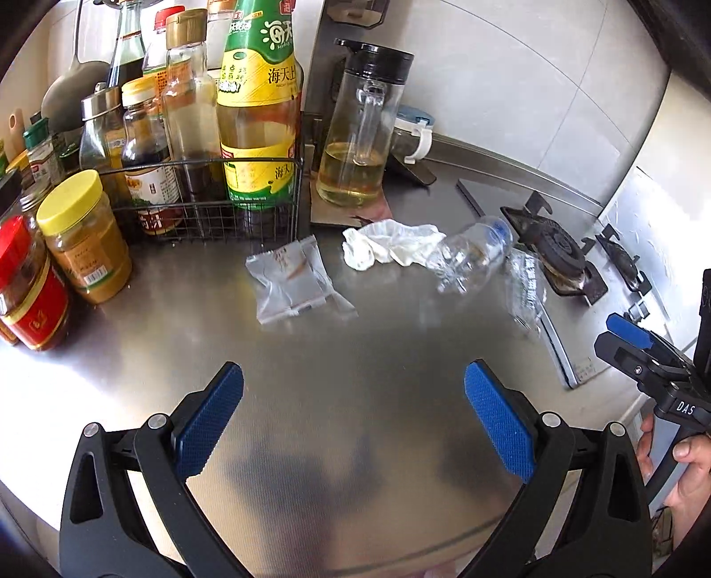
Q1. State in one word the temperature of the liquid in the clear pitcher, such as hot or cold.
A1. Unknown

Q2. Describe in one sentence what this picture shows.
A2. A black gripper with blue pads reaches over a metal kitchen counter holding condiment bottles, jars, a pitcher, crumpled and clear plastic items and a gas stove, while a hand holds a similar device at the right.

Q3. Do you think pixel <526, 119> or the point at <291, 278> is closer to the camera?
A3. the point at <291, 278>

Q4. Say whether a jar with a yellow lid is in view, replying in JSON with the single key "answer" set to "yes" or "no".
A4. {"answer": "yes"}

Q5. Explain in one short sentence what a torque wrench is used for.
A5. It tightens a bolt or nut to a specific torque.

